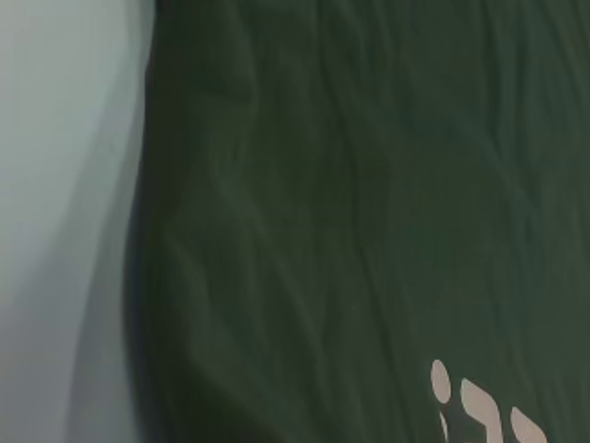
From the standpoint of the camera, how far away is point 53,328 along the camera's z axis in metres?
0.202

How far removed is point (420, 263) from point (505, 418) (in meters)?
0.073

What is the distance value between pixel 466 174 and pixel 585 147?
17.3 centimetres

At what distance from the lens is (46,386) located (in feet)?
0.649

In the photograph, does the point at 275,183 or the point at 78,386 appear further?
the point at 275,183

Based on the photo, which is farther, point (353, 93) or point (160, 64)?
point (353, 93)

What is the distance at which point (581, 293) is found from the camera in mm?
489

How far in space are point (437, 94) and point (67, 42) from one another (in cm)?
19.3

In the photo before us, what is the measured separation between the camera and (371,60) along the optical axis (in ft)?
1.130

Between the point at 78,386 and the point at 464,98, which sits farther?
the point at 464,98

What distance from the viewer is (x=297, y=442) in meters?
0.258

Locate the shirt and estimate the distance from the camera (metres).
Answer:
[391, 87], 0.354 metres

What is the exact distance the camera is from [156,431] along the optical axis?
0.222 metres

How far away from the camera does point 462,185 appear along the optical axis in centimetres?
39.2

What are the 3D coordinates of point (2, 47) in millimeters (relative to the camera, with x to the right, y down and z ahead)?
(-56, -33, 206)

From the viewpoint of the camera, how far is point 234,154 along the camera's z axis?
0.252m

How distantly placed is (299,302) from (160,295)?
0.058 metres

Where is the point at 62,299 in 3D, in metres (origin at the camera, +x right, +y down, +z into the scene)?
(-0.044, 0.015, 0.206)
